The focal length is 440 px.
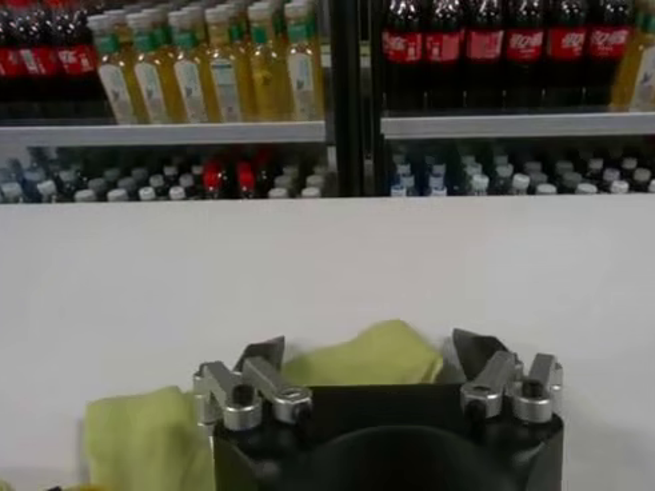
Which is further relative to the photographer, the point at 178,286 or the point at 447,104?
the point at 447,104

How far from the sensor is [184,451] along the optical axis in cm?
18.6

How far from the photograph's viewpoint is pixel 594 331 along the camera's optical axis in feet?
0.727

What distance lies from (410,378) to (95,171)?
3.640 feet

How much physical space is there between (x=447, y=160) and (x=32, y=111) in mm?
875

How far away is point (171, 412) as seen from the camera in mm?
202

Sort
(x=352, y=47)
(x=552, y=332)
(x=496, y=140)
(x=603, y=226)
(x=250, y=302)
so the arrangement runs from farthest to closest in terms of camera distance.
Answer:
1. (x=496, y=140)
2. (x=352, y=47)
3. (x=603, y=226)
4. (x=250, y=302)
5. (x=552, y=332)

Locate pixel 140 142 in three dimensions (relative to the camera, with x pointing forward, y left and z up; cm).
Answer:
(90.2, 36.6, 20.3)

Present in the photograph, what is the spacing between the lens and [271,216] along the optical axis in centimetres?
35.8

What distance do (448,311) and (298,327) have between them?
8.5 cm

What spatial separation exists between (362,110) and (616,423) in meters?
0.647

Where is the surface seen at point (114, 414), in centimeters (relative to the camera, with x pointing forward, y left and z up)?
(20.4, 9.5, -7.5)

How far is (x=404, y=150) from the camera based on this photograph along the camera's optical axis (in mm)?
1040

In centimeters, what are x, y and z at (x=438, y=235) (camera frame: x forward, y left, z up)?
(31.5, -8.0, 0.7)

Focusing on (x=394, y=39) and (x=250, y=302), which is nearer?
(x=250, y=302)

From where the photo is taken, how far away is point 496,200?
355 millimetres

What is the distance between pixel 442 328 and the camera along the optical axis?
234 mm

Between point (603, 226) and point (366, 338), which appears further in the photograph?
point (603, 226)

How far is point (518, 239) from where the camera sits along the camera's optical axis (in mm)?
303

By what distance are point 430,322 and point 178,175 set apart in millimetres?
934

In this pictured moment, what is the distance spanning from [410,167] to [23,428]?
0.892 metres

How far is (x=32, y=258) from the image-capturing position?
33.2 centimetres

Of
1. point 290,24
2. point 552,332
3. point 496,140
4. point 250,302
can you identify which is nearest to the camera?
point 552,332
